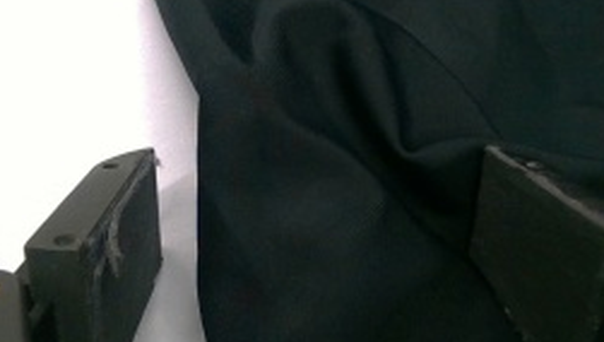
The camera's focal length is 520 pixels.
nearest to cam (the point at (431, 8)|the point at (446, 266)):
point at (446, 266)
farther item, the point at (99, 133) vs the point at (246, 275):
point at (99, 133)
the point at (145, 304) depth (millimetres):
84
sensor-to-point at (304, 234) distance (millimetres):
88
